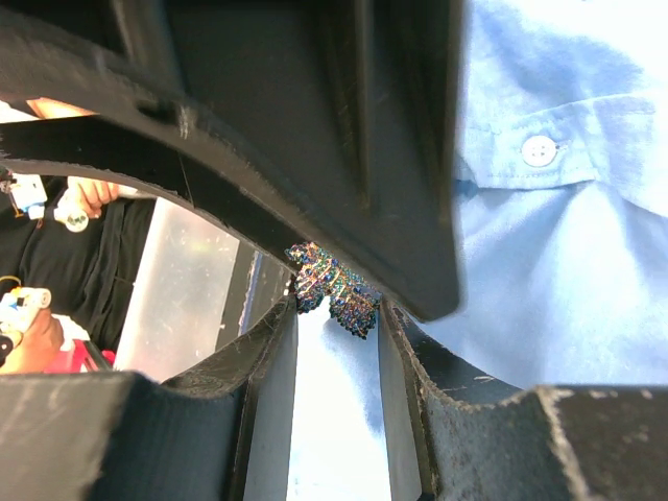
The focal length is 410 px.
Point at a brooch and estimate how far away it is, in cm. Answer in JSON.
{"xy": [324, 277], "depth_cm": 14.2}
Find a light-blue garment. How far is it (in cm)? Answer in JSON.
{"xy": [565, 239], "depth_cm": 15.5}
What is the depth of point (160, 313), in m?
0.598
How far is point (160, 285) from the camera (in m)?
0.635
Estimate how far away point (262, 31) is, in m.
0.075
